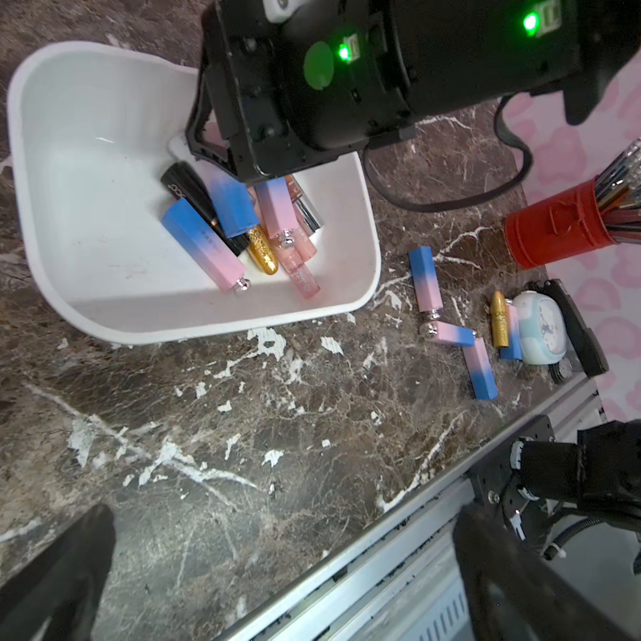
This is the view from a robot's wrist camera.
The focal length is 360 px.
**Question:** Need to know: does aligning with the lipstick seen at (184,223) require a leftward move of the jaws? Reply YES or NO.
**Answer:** YES

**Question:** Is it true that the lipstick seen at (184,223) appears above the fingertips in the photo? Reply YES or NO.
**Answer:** YES

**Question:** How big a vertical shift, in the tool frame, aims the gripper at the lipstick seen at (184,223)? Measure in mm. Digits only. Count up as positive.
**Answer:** +29

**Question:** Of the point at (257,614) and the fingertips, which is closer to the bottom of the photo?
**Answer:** the point at (257,614)

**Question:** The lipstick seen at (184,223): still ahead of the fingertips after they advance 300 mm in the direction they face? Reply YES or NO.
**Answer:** NO

